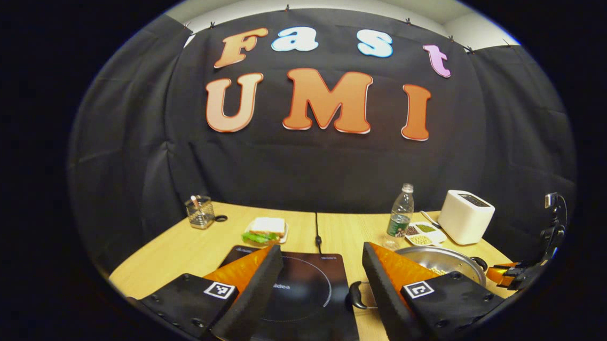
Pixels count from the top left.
the spot at (396, 274) camera depth: 8.0 cm
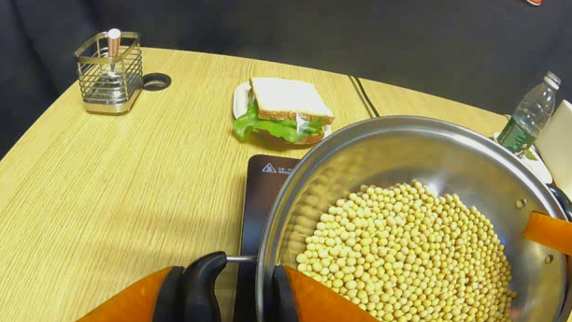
the spot at (371, 239) camera depth: 21.0 cm
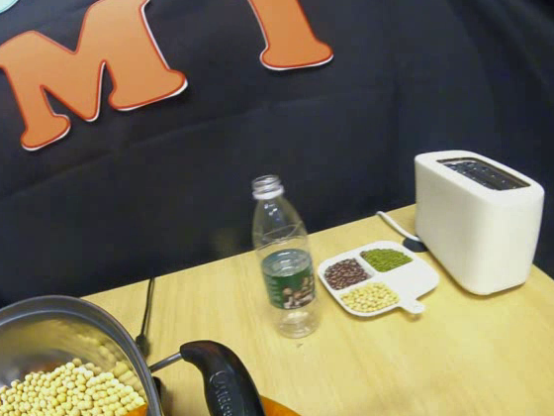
the spot at (318, 136) camera depth: 65.7 cm
